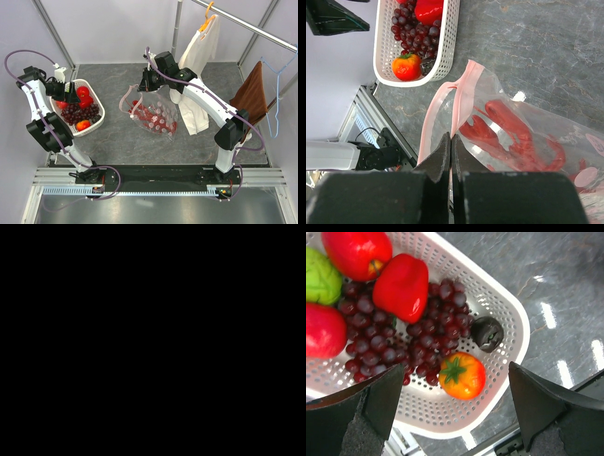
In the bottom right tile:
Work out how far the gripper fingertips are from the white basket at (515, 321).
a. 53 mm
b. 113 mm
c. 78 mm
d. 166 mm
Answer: d
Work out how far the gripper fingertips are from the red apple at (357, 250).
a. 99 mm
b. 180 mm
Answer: b
